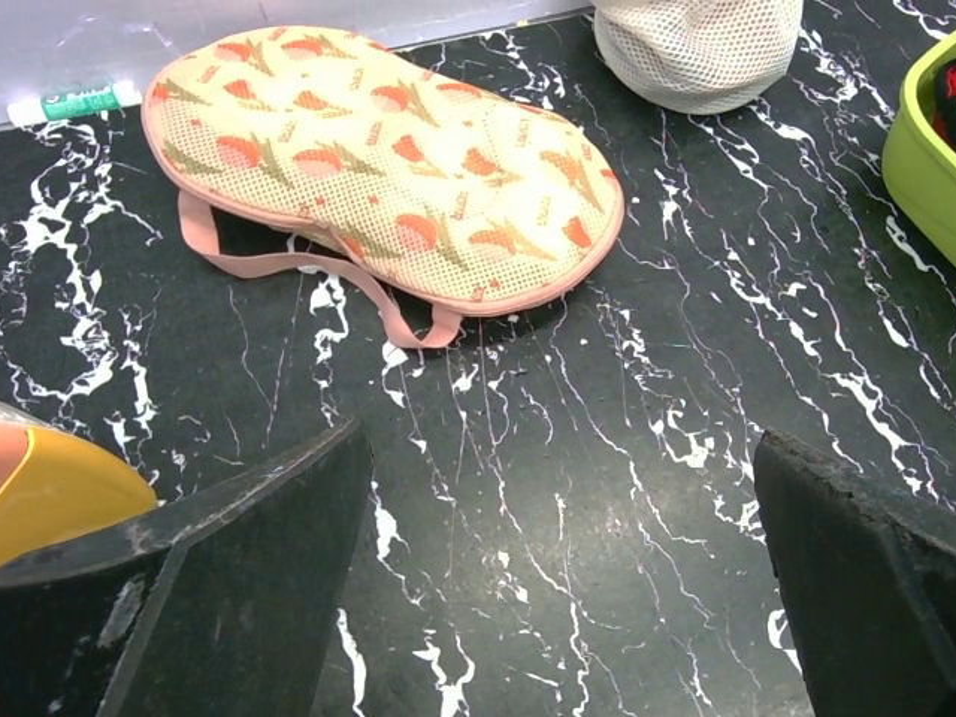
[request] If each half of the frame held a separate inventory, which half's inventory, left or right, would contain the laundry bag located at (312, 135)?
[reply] left
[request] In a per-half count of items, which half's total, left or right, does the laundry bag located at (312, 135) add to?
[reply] left
